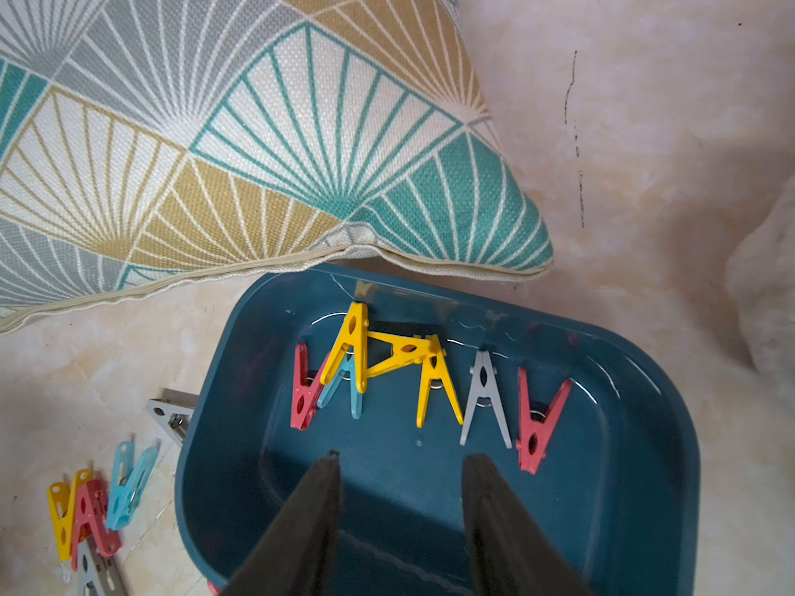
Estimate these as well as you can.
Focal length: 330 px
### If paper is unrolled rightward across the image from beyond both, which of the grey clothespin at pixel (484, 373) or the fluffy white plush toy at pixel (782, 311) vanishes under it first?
The grey clothespin

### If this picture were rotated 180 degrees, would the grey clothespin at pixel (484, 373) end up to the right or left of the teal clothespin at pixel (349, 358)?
Left

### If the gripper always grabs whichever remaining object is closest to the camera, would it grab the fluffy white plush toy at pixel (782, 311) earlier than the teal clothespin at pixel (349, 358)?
Yes

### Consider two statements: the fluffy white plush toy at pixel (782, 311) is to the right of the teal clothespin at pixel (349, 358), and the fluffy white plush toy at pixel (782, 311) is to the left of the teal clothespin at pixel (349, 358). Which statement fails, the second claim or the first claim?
The second claim

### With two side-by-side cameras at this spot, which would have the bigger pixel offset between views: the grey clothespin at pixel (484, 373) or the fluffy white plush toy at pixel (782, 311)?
The fluffy white plush toy

